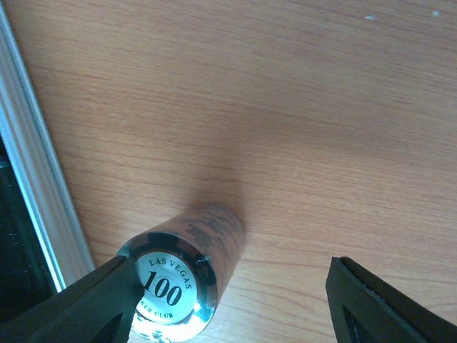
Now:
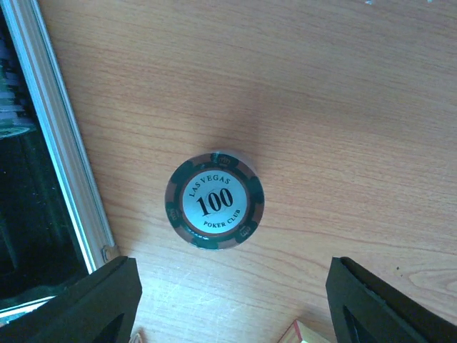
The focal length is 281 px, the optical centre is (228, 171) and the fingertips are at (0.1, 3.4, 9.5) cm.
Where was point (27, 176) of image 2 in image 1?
[3, 215]
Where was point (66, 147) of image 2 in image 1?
[42, 184]
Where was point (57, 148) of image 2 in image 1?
[31, 187]
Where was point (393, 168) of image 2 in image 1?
[402, 195]
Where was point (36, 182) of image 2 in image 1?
[13, 221]
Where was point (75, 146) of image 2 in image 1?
[54, 181]
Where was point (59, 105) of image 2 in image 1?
[35, 138]
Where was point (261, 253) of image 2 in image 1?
[262, 290]
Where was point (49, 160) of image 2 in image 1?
[22, 201]
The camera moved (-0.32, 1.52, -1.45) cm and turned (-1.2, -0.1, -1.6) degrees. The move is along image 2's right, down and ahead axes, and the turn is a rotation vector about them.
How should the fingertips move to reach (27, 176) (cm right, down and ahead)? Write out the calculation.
In image 1: (3, 215)
Lens distortion: small
Corrected for the turn = (3, 215) rotated by (1.2, 0.1, 1.6) degrees = (3, 203)
Parallax in y = 203 - 176 = 27 px
Pixels from centre = 203 - 171 = 32 px
Depth = (focal length * move down - pixels from centre * move ahead) / parallax = (281 * 1.52 - 32 * (-1.45)) / 27 = (427.12 - (-46.4)) / 27 = 473.52 / 27 = 17.5 cm
Right of the camera: about -12.7 cm
Down from the camera: about 0.4 cm
From the fingertips = (right, down, depth) - fingertips = (-12.7, 0.4, 17.5) - (0.1, 3.4, 9.5) = (-12.8, -3.0, 8.0) cm
Would the fingertips close on that exact spot? no
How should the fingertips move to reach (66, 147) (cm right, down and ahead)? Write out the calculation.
In image 1: (42, 184)
Lens distortion: small
Corrected for the turn = (42, 184) rotated by (1.2, 0.1, 1.6) degrees = (43, 173)
Parallax in y = 173 - 147 = 26 px
Pixels from centre = 173 - 171 = 2 px
Depth = (focal length * move down - pixels from centre * move ahead) / parallax = (281 * 1.52 - 2 * (-1.45)) / 26 = (427.12 - (-2.9)) / 26 = 430.02 / 26 = 16.5 cm
Right of the camera = (x - centre x) * depth / focal length = (66 - 228) * 16.5 / 281 = -9.5 cm
Down from the camera = (y - centre y) * depth / focal length = (147 - 171) * 16.5 / 281 = -1.4 cm
From the fingertips = (right, down, depth) - fingertips = (-9.5, -1.4, 16.5) - (0.1, 3.4, 9.5) = (-9.6, -4.8, 7.0) cm
Would the fingertips close on that exact spot? no
